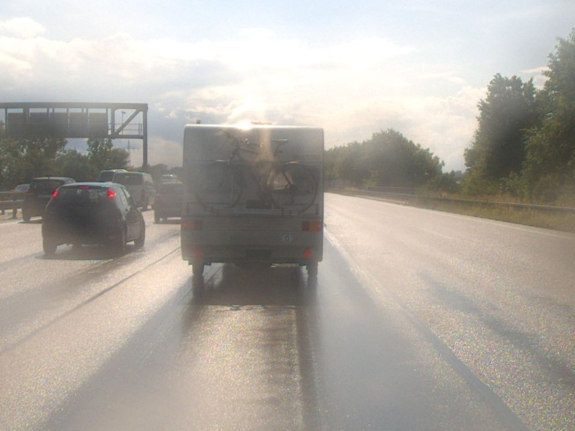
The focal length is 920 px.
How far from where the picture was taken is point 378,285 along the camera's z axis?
14.1 metres

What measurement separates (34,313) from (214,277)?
3.42 m

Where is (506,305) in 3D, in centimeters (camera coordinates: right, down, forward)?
(281, 110, 1178)

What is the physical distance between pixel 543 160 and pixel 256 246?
38216 millimetres

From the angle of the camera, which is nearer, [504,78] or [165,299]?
[165,299]

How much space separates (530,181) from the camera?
49679 mm

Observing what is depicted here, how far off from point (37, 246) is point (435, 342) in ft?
48.3

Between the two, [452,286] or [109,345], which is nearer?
[109,345]

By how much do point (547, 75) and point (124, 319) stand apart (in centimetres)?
3536

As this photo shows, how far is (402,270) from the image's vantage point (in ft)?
54.2

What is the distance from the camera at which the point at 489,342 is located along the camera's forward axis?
904 cm

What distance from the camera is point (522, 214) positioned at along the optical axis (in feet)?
132

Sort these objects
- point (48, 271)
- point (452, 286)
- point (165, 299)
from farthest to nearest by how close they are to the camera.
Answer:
1. point (48, 271)
2. point (452, 286)
3. point (165, 299)

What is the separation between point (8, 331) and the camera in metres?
9.56

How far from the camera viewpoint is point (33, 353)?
842 centimetres

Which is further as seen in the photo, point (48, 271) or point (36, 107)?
point (36, 107)

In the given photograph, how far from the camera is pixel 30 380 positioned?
23.6 feet

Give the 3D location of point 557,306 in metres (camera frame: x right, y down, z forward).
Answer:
(3.47, 1.12, 11.80)

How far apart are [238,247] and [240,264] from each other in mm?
583

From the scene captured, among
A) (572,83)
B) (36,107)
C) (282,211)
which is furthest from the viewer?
(36,107)

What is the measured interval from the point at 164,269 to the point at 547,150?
37229mm

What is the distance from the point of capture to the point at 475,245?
23597 millimetres

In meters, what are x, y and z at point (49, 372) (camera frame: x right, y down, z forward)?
(-1.93, 1.21, 7.62)
